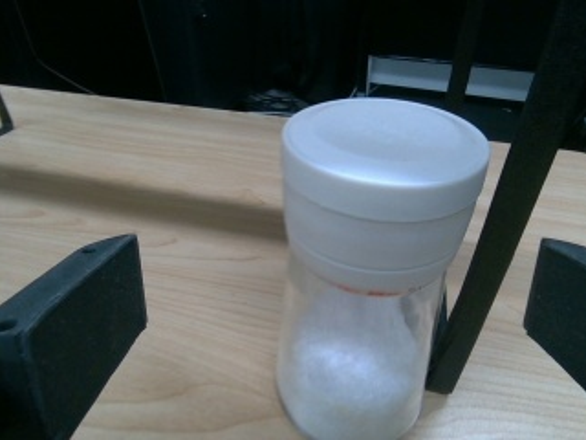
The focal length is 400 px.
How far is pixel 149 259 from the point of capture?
19.5 cm

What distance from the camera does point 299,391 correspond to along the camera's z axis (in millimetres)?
124

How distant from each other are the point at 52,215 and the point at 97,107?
0.163 meters

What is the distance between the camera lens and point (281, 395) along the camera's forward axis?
13.9 cm

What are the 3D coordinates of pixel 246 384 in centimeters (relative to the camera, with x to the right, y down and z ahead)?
(-1.7, 5.9, 14.4)

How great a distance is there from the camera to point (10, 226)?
8.42 inches

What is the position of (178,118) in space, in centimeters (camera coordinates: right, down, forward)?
(-9.5, -8.5, 33.2)

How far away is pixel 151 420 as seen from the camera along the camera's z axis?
13.3 cm

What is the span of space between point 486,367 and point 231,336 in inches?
3.93

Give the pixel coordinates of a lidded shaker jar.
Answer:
[378,275]

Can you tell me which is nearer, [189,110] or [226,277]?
[226,277]

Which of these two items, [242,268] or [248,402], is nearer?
[248,402]

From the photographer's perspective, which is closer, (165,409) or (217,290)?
(165,409)

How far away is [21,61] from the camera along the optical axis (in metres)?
1.263

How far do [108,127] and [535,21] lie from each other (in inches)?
24.87

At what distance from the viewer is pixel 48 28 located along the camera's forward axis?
4.106 feet

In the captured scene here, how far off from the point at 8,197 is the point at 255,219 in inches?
5.85

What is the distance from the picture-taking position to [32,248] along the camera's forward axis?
0.200 m
